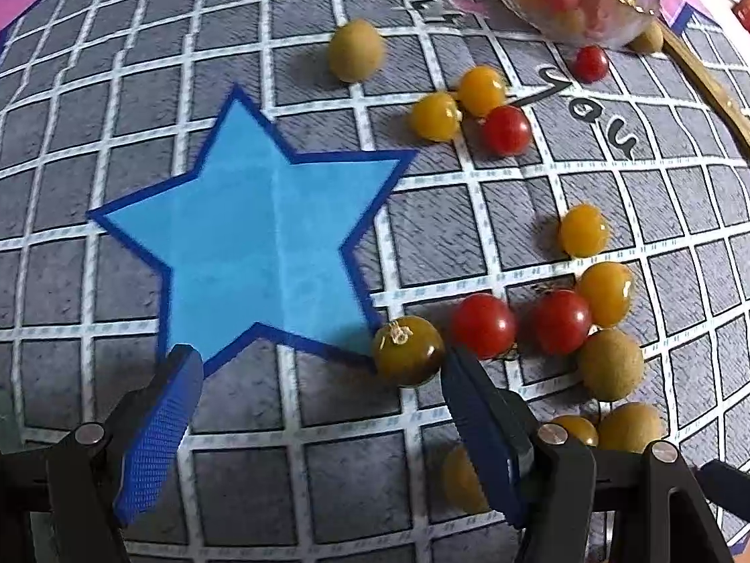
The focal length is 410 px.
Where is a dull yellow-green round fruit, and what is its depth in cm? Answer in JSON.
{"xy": [609, 357], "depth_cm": 11.2}
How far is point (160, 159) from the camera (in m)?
0.166
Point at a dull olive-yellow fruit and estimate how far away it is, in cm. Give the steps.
Pixel: (408, 347)
Endpoints: (376, 367), (440, 335)
Apparent size = √((440 − 376)² + (367 − 335)²) = 72 px
Real size ≈ 2.2 cm
Distance from the camera = focal length × real size / apparent size = 410 × 2.2 / 72 = 12.5 cm
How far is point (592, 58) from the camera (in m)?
0.167
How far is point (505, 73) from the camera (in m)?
0.176
